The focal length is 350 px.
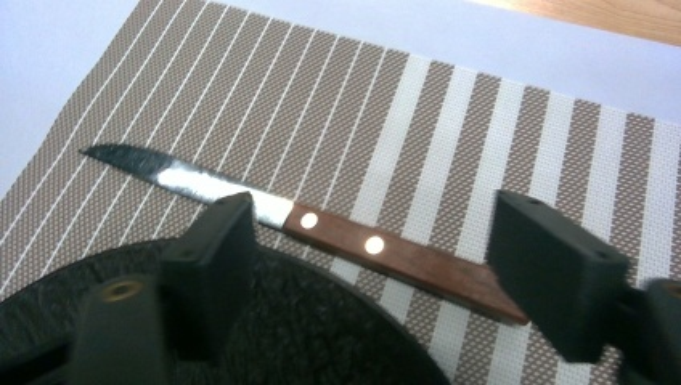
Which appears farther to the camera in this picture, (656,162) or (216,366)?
(656,162)

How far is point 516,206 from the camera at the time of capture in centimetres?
8.5

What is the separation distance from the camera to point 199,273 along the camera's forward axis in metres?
0.063

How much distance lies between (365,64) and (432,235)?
0.291 ft

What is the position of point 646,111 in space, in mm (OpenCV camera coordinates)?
(139, -37, 156)

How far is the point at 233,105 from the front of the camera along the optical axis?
0.547 feet

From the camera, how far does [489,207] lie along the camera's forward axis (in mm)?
145

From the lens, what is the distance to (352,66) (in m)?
0.171

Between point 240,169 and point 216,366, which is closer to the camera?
point 216,366

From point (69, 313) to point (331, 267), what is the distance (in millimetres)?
93

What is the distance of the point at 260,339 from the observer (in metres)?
0.120

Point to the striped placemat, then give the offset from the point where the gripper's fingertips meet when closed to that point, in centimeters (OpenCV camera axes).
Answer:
(498, 153), offset (6.1, -2.6, 4.0)

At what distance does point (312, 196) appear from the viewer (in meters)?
0.150

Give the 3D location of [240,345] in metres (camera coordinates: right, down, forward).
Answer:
(-0.034, 0.053, 0.120)

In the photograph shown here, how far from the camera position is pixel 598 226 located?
0.461ft

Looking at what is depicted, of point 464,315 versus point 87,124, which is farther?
point 87,124

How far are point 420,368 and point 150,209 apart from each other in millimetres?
125

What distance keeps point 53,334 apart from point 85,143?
8.8 centimetres

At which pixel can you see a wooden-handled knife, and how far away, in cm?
[322,225], 13.6 cm
